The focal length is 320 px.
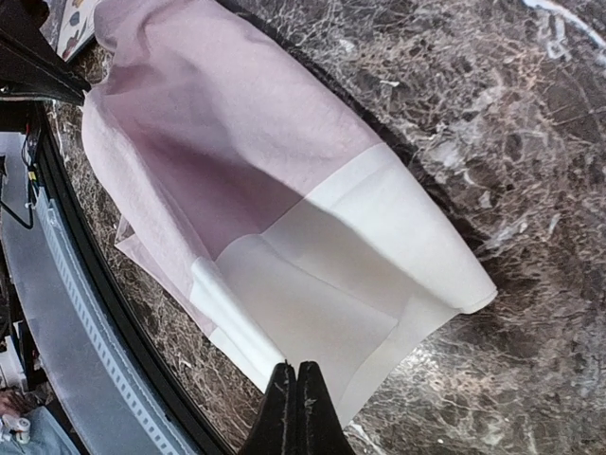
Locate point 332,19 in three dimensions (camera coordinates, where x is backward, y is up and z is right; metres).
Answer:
(-0.136, 0.102, 0.019)

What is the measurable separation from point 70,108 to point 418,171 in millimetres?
378

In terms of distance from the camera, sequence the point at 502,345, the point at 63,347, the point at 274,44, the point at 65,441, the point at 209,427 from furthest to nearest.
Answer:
1. the point at 65,441
2. the point at 63,347
3. the point at 209,427
4. the point at 274,44
5. the point at 502,345

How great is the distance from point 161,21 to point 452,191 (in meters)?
0.188

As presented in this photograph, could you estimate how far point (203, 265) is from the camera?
0.107 metres

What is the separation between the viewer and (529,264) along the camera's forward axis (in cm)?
10.6

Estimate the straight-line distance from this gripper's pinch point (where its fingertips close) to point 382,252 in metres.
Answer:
0.064

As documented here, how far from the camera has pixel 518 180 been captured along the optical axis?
10.5 cm

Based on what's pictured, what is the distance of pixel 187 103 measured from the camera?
0.157 m

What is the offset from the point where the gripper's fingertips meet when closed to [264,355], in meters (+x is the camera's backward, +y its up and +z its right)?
(-0.007, 0.010, -0.010)

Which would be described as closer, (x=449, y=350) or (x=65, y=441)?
(x=449, y=350)

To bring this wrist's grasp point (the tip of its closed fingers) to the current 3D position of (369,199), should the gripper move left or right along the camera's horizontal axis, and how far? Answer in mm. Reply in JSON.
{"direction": "right", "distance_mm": 29}

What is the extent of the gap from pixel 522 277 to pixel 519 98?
0.235 feet

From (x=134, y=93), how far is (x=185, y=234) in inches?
4.48

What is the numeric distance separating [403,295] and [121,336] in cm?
27.4

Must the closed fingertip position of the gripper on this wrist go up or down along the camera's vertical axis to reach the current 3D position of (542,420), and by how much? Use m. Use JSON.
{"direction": "down", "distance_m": 0.038}

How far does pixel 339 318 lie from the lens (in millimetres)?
133

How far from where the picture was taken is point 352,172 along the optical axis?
125 mm

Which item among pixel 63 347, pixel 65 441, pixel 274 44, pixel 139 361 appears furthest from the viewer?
pixel 65 441

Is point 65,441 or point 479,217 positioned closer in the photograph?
point 479,217

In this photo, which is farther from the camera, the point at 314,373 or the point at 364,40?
the point at 364,40

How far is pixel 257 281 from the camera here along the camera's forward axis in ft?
0.455

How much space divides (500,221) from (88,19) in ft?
1.348

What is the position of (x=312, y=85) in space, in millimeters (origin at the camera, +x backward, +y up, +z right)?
(-131, 61, 8)

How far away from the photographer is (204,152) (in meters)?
0.155

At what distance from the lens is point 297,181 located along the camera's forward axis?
139mm

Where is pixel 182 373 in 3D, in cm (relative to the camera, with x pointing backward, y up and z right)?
(-22.8, -11.5, -8.8)
